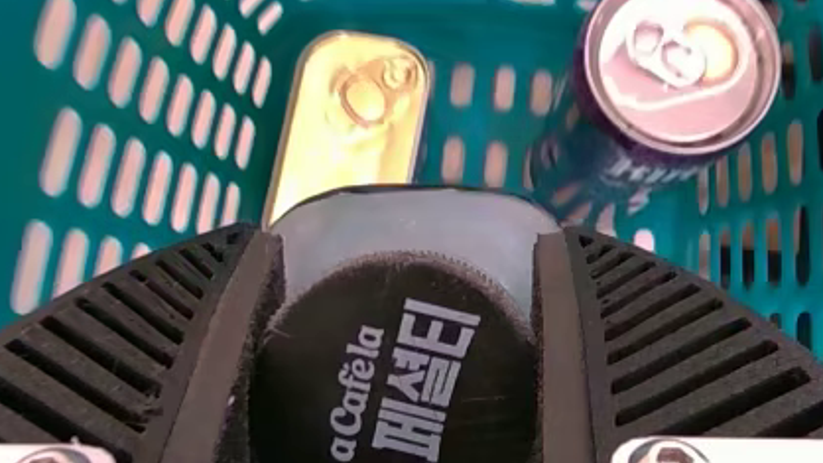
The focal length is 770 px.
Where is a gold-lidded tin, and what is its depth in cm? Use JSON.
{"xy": [359, 87], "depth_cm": 31.7}
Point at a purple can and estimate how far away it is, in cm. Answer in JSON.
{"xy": [674, 73], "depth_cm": 21.2}
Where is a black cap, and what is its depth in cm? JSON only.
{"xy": [394, 375], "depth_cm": 10.2}
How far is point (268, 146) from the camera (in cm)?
35.1
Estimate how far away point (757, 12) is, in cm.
21.2
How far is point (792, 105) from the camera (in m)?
0.260
